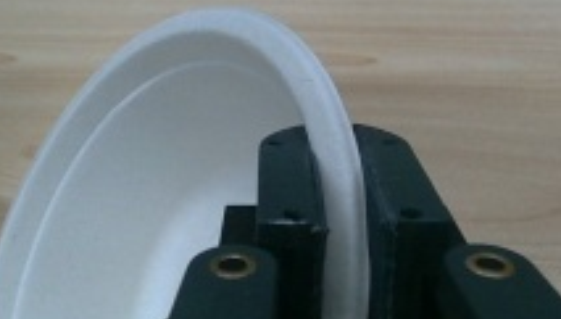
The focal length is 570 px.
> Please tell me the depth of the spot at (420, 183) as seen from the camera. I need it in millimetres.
86 mm.
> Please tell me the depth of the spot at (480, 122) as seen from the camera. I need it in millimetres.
217 mm.
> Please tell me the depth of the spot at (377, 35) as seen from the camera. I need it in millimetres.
252 mm.
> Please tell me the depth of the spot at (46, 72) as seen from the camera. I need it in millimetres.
277 mm.
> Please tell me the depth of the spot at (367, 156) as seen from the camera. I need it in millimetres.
95 mm.
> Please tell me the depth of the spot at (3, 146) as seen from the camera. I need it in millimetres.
253 mm.
